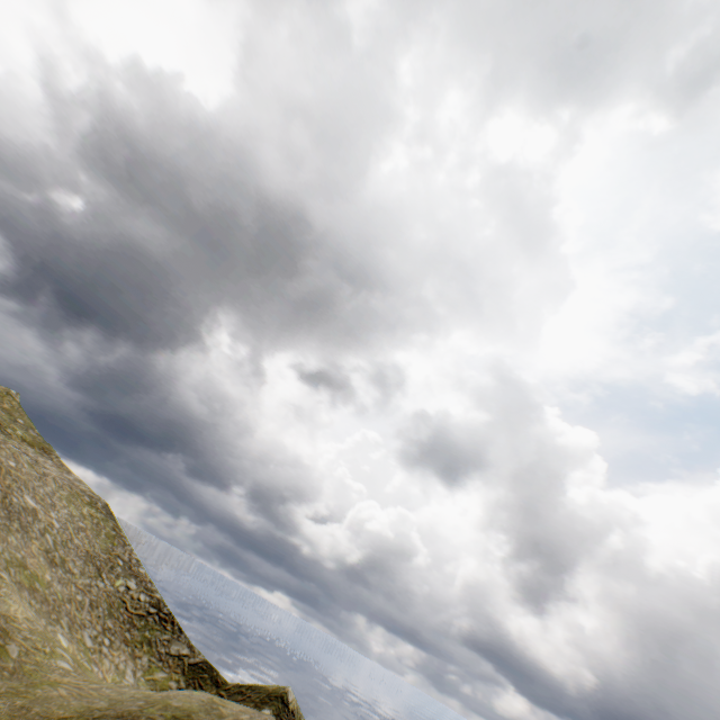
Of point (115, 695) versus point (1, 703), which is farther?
point (115, 695)

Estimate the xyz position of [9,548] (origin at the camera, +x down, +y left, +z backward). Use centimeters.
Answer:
(1268, 2358, -2422)

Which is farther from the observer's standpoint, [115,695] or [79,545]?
[79,545]

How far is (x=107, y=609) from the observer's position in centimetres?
3147

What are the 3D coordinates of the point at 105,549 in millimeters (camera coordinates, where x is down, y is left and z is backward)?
(19680, 26454, -37375)

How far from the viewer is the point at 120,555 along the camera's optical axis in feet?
126

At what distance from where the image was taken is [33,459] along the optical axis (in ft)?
135

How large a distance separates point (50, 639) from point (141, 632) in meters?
17.3

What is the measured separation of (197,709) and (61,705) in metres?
4.87

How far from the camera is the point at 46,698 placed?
13.7 metres

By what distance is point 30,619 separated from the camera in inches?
763

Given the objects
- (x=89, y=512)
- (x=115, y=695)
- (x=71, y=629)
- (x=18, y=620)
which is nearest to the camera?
(x=115, y=695)

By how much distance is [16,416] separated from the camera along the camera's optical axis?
51594 mm

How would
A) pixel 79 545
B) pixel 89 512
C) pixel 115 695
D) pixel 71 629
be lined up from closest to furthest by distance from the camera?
1. pixel 115 695
2. pixel 71 629
3. pixel 79 545
4. pixel 89 512

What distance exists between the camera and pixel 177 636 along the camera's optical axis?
113ft

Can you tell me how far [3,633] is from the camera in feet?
55.3

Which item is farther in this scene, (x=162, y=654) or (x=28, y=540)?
(x=162, y=654)

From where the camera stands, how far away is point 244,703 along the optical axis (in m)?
29.8

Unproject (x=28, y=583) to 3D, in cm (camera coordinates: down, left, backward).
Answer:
(1475, 2189, -2378)

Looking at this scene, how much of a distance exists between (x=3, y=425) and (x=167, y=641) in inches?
1340

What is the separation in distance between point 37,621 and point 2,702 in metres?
11.3

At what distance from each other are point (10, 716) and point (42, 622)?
13458mm

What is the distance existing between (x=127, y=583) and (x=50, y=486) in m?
12.4
